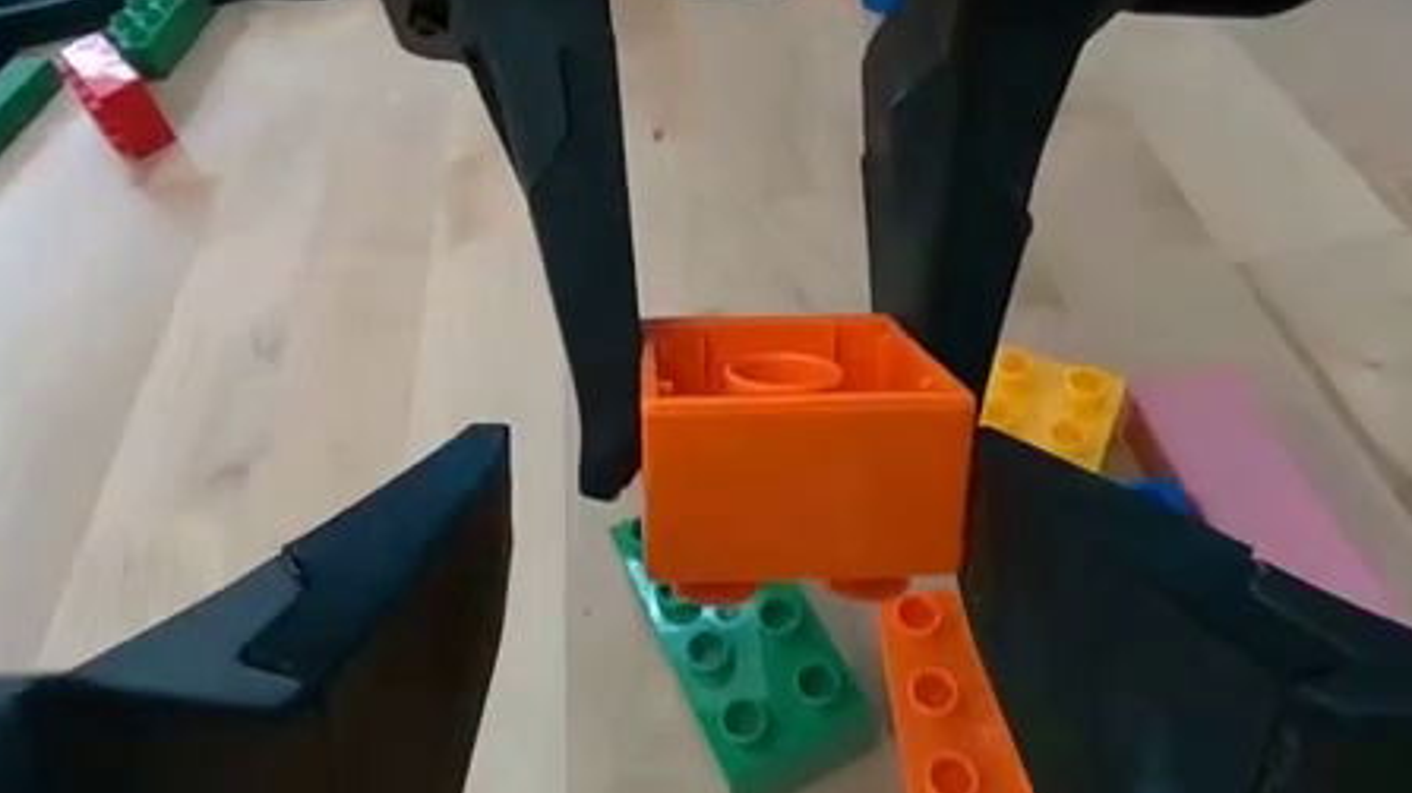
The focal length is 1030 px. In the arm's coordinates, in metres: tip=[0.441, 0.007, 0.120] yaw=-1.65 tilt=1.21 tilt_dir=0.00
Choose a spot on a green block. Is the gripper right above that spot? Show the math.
Green block: pixel (772, 693)
Spot straight below the gripper: (731, 488)
Gap right in the picture ≈ -0.005 m, ignoring height (the point only appears right of the landing spot because of the viewpoint)
Gap up in the picture ≈ 0.033 m, ignoring height (the point only appears below the landing spot because of the viewpoint)
Picture right, in the arm's axes = (cos(yaw), sin(yaw)) = (cos(-1.65), sin(-1.65)) = (-0.079, -0.997)
Picture up, in the arm's axes = (-sin(yaw), cos(yaw)) = (0.997, -0.079)
Move = gap right × picture right + gap up × picture up = -0.005 × (-0.079, -0.997) + 0.033 × (0.997, -0.079) = (0.033, 0.002) m
New position = tip + move = (0.441, 0.007) + (0.033, 0.002) = (0.474, 0.009) m
Length of the move = √(0.033² + 0.002²) = 0.033 m
Lined up (within 0.02 m)? 0.033 ≥ 0.02, so no
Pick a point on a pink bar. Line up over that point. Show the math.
Pink bar: pixel (1201, 431)
Spot straight below the gripper: (731, 488)
Gap right in the picture ≈ 0.098 m
Gap up in the picture ≈ 0.086 m
Picture right, in the arm's axes = (cos(yaw), sin(yaw)) = (cos(-1.65), sin(-1.65)) = (-0.079, -0.997)
Picture up, in the arm's axes = (-sin(yaw), cos(yaw)) = (0.997, -0.079)
Move = gap right × picture right + gap up × picture up = 0.098 × (-0.079, -0.997) + 0.086 × (0.997, -0.079) = (0.078, -0.104) m
New position = tip + move = (0.441, 0.007) + (0.078, -0.104) = (0.519, -0.097) m
Length of the move = √(0.078² + (-0.104)²) = 0.130 m
Lined up already (within 0.02 m)? 0.130 ≥ 0.02, so no
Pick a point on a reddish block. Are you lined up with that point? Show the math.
Reddish block: pixel (118, 99)
Spot straight below the gripper: (731, 488)
Gap right in the picture ≈ -0.247 m
Gap up in the picture ≈ 0.304 m
Picture right, in the arm's axes = (cos(yaw), sin(yaw)) = (cos(-1.65), sin(-1.65)) = (-0.079, -0.997)
Picture up, in the arm's axes = (-sin(yaw), cos(yaw)) = (0.997, -0.079)
Move = gap right × picture right + gap up × picture up = -0.247 × (-0.079, -0.997) + 0.304 × (0.997, -0.079) = (0.323, 0.222) m
New position = tip + move = (0.441, 0.007) + (0.323, 0.222) = (0.764, 0.229) m
Length of the move = √(0.323² + 0.222²) = 0.392 m
Lined up (within 0.02 m)? 0.392 ≥ 0.02, so no
